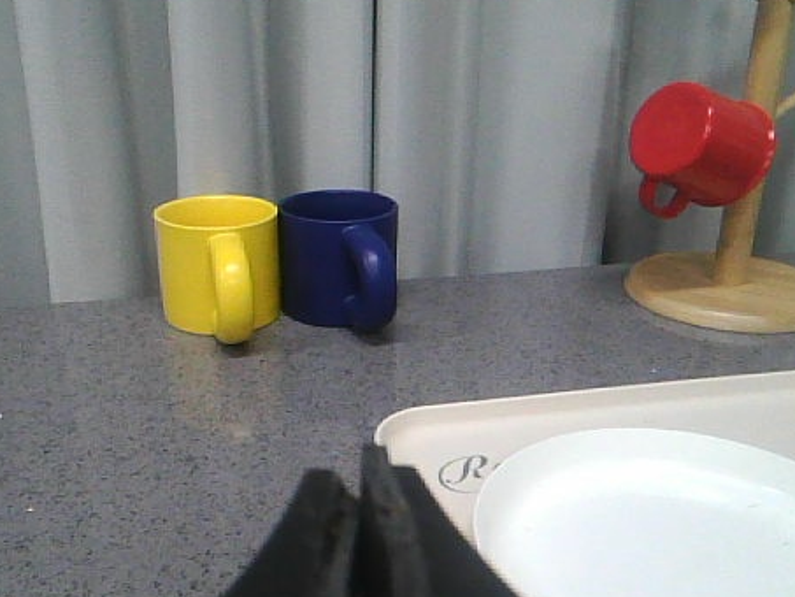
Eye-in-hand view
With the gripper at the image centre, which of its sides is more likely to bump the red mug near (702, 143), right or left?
Right.
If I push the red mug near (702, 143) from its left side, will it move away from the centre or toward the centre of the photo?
Away from the centre.
